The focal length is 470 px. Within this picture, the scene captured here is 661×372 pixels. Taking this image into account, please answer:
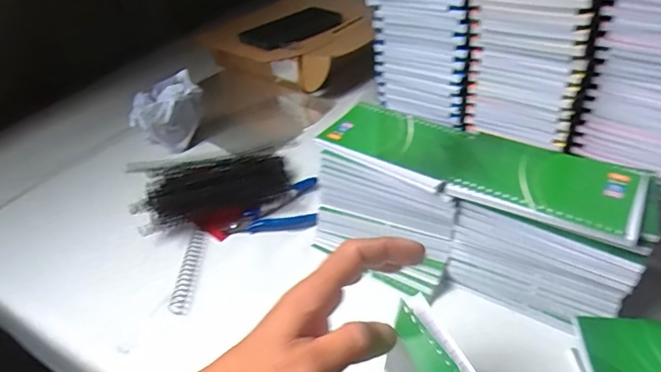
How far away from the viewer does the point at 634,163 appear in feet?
1.28

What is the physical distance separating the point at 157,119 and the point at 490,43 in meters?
0.43

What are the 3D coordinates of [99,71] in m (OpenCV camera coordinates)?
(-0.438, -0.216, 0.885)

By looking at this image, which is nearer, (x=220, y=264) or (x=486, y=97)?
(x=486, y=97)

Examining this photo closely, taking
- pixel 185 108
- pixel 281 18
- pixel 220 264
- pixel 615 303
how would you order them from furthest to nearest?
pixel 281 18 → pixel 185 108 → pixel 220 264 → pixel 615 303

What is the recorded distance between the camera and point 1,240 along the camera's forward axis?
1.772ft

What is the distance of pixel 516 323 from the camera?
0.40 metres

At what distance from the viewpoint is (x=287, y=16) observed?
2.729 feet

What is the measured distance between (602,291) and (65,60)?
84.9 cm

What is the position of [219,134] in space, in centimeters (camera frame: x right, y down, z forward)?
(-15.9, -7.3, 66.7)

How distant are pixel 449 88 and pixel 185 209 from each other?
0.30 metres

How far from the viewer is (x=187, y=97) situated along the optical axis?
2.099 feet

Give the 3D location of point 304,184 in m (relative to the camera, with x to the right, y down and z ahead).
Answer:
(-0.031, -0.002, 0.551)

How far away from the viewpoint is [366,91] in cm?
70.5

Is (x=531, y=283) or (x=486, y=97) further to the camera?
(x=486, y=97)

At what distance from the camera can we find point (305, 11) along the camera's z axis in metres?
0.84

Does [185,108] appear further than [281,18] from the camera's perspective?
No

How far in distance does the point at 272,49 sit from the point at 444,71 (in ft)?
1.20

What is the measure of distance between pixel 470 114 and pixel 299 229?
0.21m

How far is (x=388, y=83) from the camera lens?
1.576 feet

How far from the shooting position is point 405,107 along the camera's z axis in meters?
0.48

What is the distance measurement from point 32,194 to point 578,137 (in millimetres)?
624

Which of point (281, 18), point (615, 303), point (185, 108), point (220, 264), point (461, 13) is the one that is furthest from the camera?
point (281, 18)
